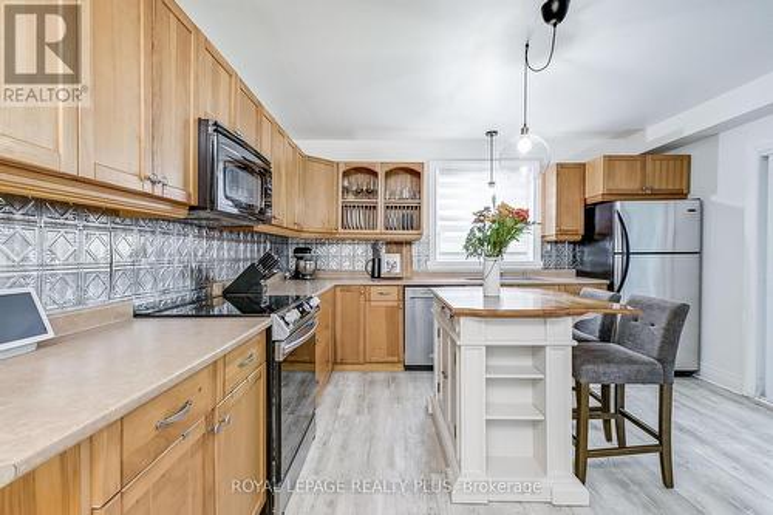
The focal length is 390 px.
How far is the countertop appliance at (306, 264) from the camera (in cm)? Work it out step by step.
Edges: (304, 246), (304, 279)
Physical span ~ 37.2 cm
Span in pixels = 279 - 246 = 33 px
Depth = focal length * physical span / span in pixels = 390 * 37.2 / 33 = 439.6 cm
